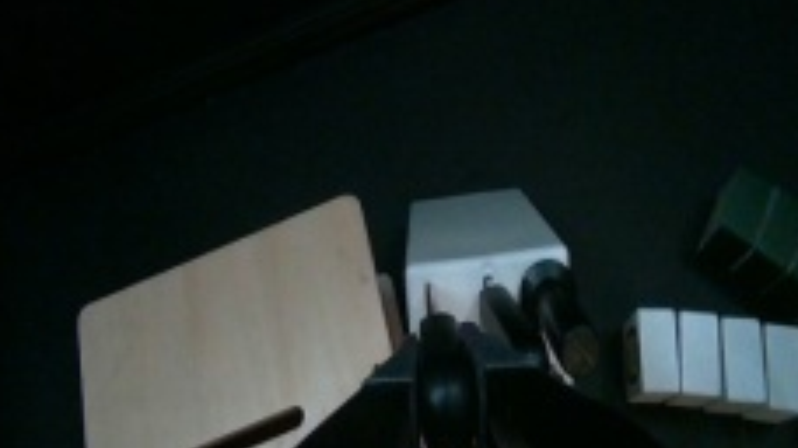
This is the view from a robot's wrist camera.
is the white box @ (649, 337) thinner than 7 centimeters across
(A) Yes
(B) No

(A)

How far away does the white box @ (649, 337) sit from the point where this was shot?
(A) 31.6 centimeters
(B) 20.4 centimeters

(A)

